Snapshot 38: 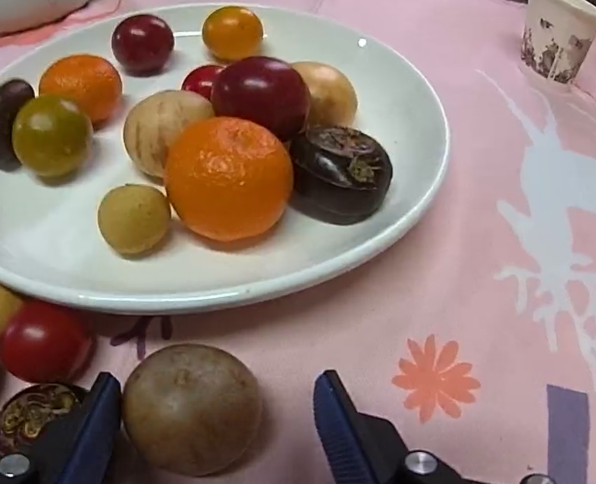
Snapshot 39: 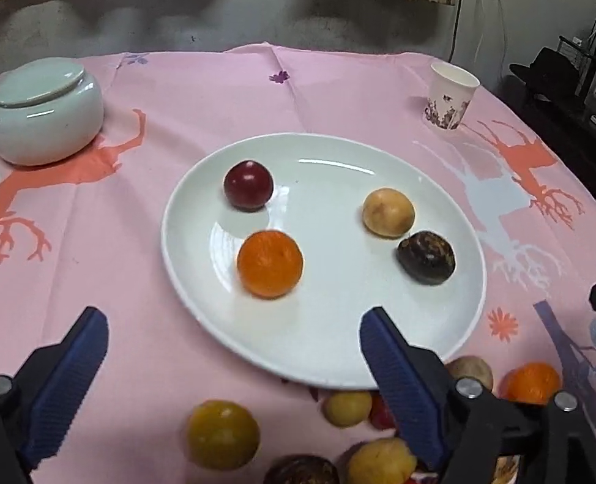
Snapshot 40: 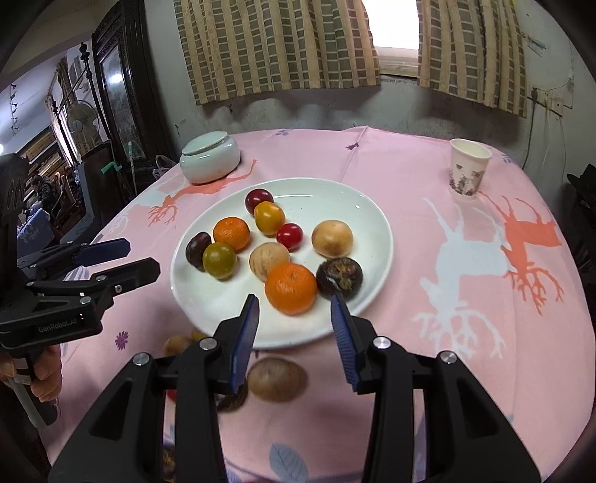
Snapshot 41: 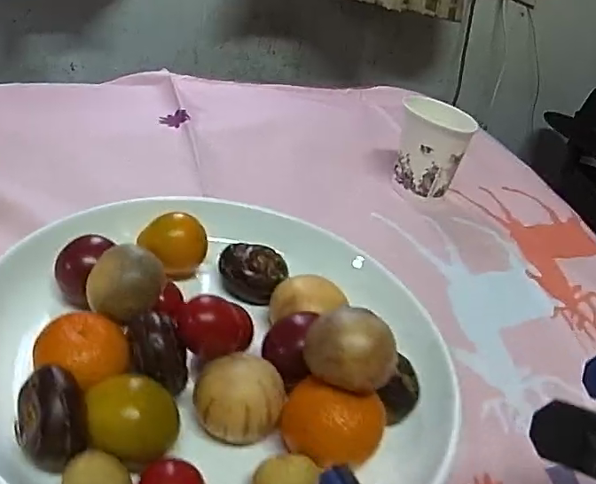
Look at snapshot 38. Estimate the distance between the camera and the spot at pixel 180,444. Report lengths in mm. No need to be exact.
101

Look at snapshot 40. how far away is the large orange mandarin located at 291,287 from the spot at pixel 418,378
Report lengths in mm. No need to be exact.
135

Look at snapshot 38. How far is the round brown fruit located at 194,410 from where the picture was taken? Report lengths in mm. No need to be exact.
103

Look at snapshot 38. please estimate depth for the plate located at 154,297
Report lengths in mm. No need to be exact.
113

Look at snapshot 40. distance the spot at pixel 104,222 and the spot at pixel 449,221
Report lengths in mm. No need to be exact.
2118

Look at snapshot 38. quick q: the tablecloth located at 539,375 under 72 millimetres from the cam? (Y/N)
N.

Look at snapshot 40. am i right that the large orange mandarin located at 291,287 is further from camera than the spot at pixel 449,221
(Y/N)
N.

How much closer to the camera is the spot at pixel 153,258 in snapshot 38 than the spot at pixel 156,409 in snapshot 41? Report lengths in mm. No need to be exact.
51

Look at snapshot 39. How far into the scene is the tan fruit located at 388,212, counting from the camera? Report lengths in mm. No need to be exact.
304

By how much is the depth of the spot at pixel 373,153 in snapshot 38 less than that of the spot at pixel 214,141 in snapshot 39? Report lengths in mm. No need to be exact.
206

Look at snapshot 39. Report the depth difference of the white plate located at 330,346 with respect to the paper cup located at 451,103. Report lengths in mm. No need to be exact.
-201

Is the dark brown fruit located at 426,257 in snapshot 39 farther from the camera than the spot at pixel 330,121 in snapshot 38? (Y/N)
Y.

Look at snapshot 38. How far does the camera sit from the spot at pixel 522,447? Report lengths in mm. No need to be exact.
127

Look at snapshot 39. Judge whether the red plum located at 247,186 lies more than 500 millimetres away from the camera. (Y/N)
N.

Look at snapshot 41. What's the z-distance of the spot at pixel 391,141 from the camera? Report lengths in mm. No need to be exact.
582

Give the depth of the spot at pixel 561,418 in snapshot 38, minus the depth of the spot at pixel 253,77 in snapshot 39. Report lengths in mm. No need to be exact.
-352

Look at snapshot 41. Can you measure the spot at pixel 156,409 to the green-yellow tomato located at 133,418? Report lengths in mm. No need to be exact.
11

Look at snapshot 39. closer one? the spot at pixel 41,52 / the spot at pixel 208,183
spot at pixel 208,183

